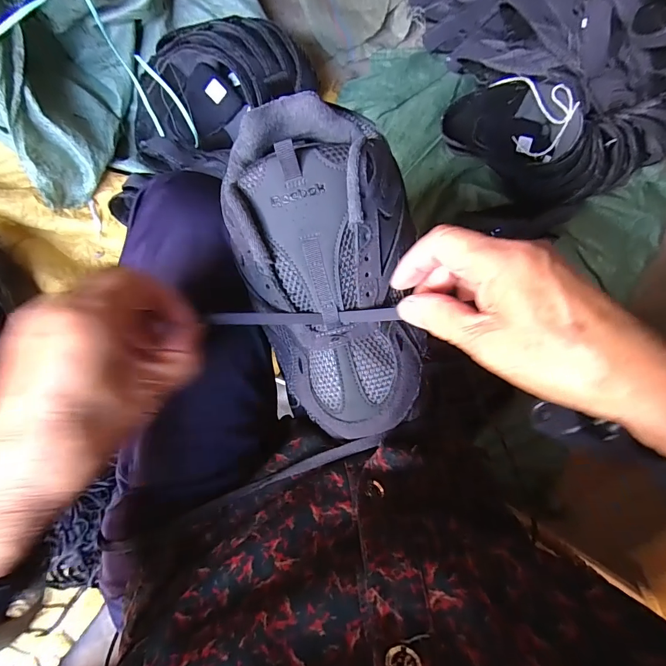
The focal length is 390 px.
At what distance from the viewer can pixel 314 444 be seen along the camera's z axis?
1.047ft

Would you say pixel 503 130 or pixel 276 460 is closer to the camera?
pixel 276 460

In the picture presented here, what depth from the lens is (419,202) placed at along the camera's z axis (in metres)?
0.801

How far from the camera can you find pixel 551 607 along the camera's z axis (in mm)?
187

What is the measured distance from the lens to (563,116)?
700 millimetres

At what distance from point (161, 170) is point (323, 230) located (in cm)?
58.1

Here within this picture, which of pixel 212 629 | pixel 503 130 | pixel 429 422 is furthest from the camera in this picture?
pixel 503 130

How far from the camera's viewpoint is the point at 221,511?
293 mm

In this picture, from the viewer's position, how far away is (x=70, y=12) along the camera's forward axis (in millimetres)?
596

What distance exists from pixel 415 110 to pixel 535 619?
0.823 metres

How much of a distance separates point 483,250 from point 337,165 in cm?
10.3

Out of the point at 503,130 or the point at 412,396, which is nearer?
the point at 412,396

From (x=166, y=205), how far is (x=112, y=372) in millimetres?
162

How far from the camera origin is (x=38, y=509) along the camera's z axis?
0.558 ft

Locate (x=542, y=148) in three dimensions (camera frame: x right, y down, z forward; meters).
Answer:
(0.405, -0.357, 0.773)

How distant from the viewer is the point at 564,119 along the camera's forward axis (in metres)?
0.701

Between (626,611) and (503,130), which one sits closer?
(626,611)

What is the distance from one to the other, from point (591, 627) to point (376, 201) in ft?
0.816

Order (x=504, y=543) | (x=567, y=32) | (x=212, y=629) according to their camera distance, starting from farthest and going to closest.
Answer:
(x=567, y=32), (x=504, y=543), (x=212, y=629)

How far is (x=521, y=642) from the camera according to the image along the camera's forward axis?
0.559 ft

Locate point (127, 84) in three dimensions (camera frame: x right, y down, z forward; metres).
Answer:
(-0.351, -0.422, 0.672)

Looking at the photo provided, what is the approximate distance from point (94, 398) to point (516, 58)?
76.6 centimetres

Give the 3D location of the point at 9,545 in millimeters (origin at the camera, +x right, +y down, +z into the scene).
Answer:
(-141, 93, 167)
